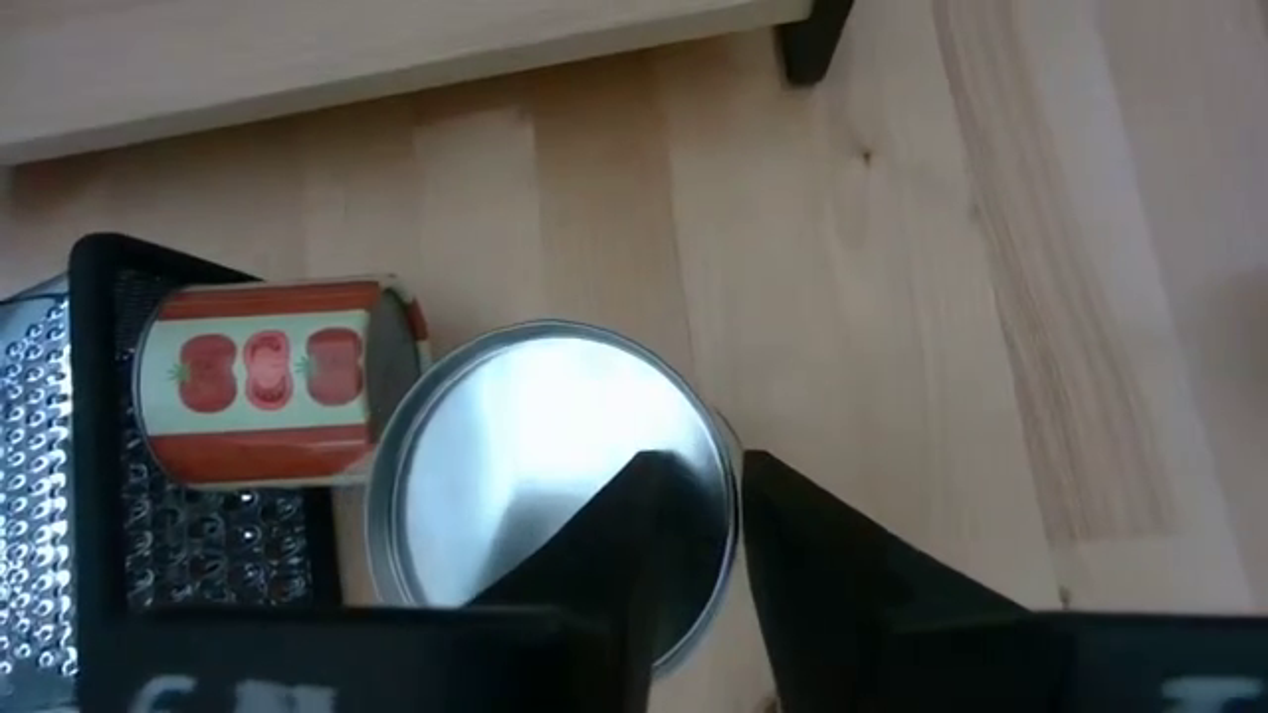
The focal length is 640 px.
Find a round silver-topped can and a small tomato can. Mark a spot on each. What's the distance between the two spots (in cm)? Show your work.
Round silver-topped can: at (529, 414), depth ≈ 11.8 cm
Small tomato can: at (280, 363), depth ≈ 16.4 cm
Gap in the image plane ≈ 7.3 cm
Depth gap = 16.4 − 11.8 = 4.6 cm
Total distance = √(gap in the image plane² + depth gap²) = √(7.3² + 4.6²) = 8.6 cm
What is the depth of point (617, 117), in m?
0.23
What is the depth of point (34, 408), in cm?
16.6
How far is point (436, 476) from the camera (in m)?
0.12
